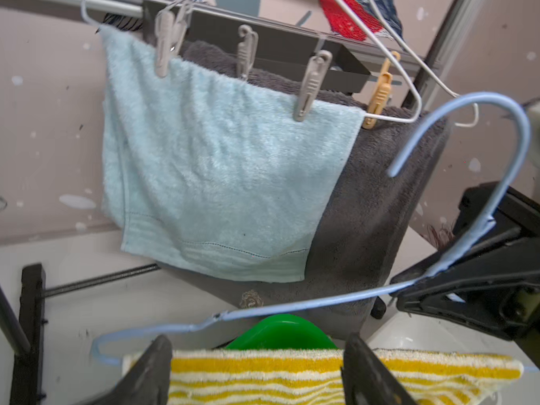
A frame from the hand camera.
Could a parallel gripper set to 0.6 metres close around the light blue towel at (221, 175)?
Yes
